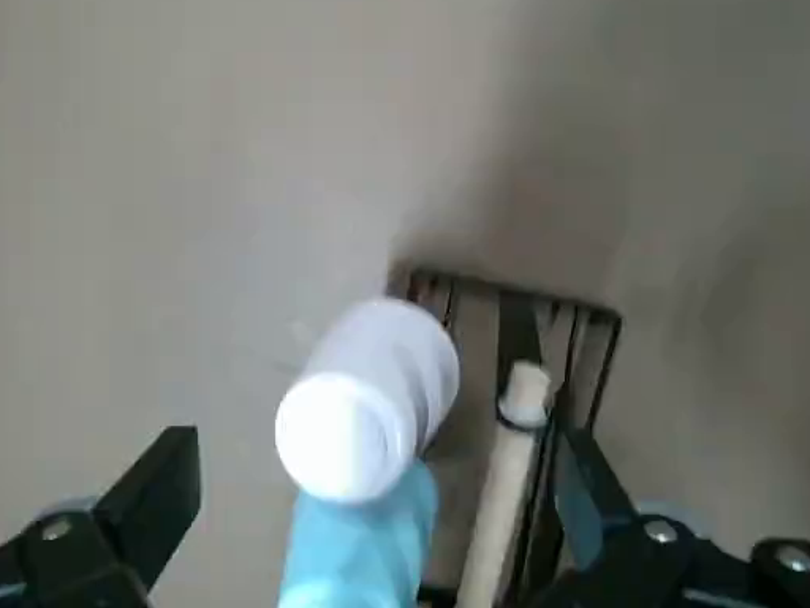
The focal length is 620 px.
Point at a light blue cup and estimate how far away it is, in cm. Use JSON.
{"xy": [358, 554], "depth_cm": 26.2}
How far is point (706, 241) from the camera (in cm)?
37.1
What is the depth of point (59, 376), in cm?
44.4
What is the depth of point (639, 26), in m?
0.358
